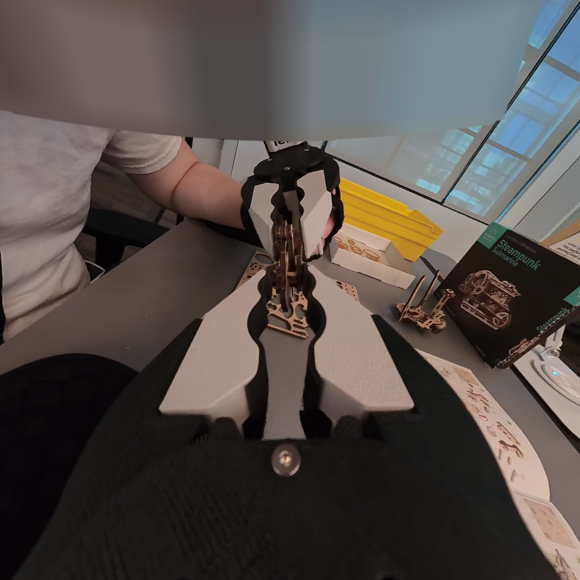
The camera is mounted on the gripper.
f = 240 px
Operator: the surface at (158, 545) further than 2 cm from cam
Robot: Yep.
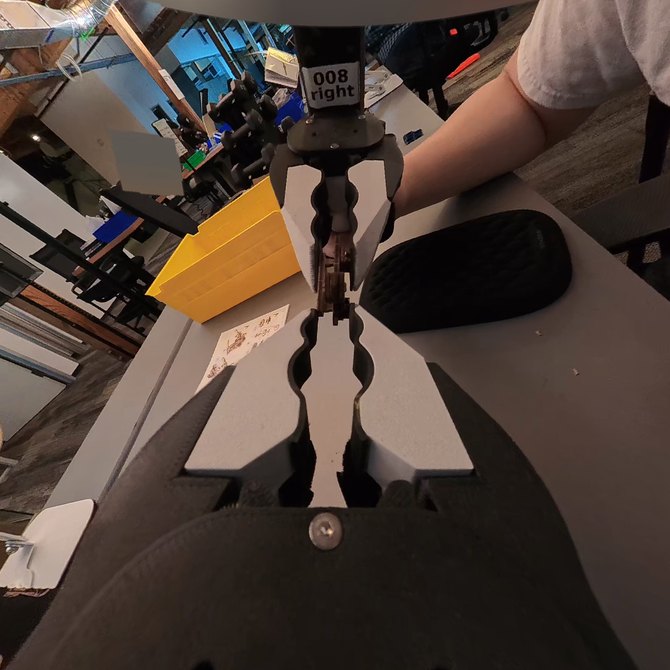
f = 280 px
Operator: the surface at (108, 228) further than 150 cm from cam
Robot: Yep.
